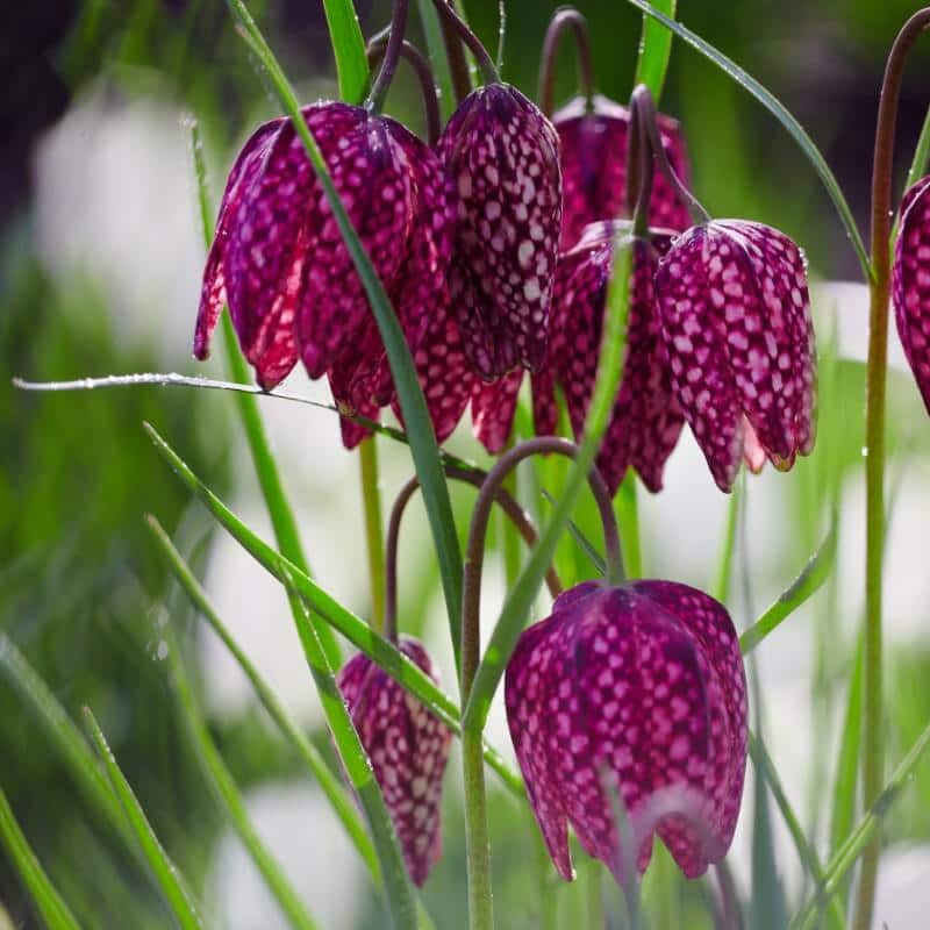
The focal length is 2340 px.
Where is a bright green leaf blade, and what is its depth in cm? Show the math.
Location: (564, 499)
Opposite edges: (476, 729), (630, 252)
Size in the image = √((630 − 476)² + (729 − 252)²) = 501 px
Real size ≈ 6.2 cm
Depth = focal length × real size ÷ size in the image = 2340 × 6.2 ÷ 501 = 29.0 cm
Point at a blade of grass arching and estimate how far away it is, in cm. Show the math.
Location: (250, 406)
Opposite edges: (188, 127), (334, 657)
Size in the image = √((334 − 188)² + (657 − 127)²) = 550 px
Real size ≈ 8.5 cm
Depth = focal length × real size ÷ size in the image = 2340 × 8.5 ÷ 550 = 36.2 cm
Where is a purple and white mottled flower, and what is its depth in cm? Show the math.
Location: (314, 259)
Opposite edges: (274, 385), (362, 109)
Size in the image = √((362 − 274)² + (385 − 109)²) = 290 px
Real size ≈ 4.0 cm
Depth = focal length × real size ÷ size in the image = 2340 × 4.0 ÷ 290 = 32.3 cm
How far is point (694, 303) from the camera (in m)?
0.337
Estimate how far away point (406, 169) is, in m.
0.328
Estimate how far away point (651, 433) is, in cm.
36.5
